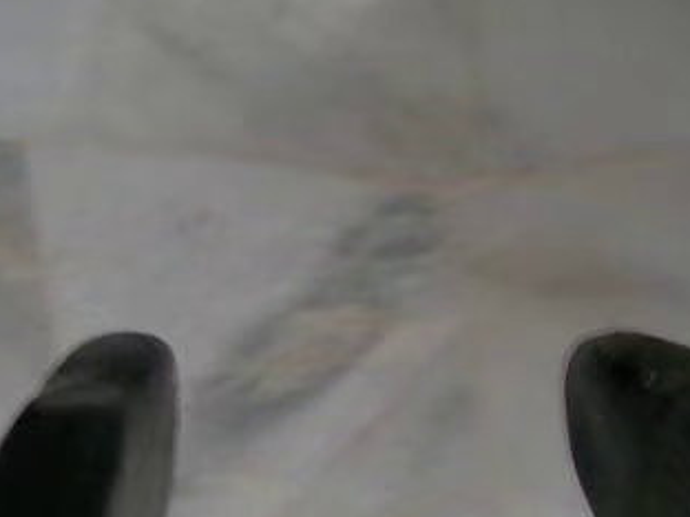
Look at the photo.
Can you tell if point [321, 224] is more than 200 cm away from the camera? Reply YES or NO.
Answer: NO.
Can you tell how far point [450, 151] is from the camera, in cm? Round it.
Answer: 81 cm or so.
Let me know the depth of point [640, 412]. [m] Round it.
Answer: 0.08 m, roughly.
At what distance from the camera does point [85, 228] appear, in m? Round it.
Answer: The depth is 0.68 m.
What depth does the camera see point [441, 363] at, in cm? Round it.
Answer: Point [441, 363] sits about 74 cm away.
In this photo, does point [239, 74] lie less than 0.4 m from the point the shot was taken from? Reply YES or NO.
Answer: NO.
